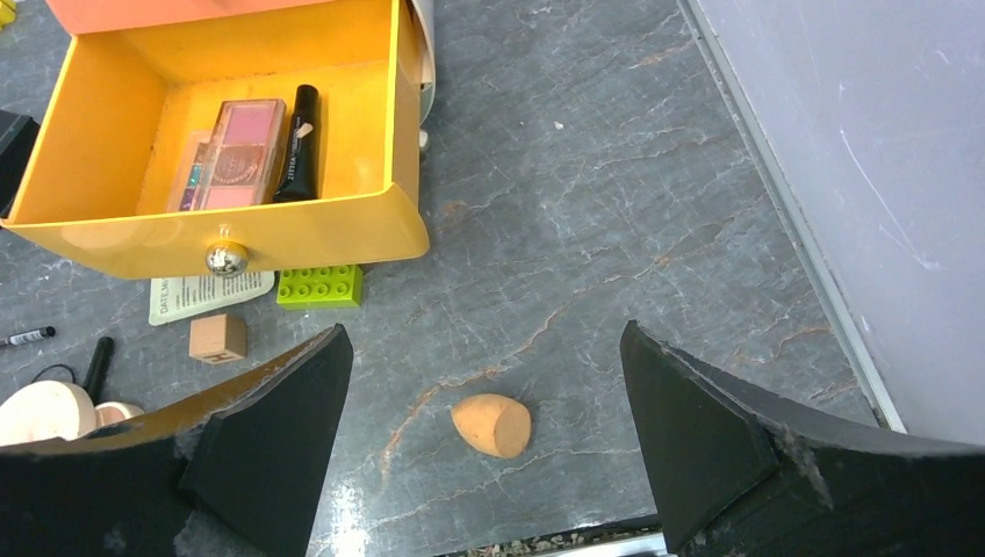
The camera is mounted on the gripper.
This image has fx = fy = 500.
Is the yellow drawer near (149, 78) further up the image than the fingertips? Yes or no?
yes

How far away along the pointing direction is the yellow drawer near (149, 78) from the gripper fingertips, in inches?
~10.5 inches

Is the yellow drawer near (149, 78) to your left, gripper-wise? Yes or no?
yes

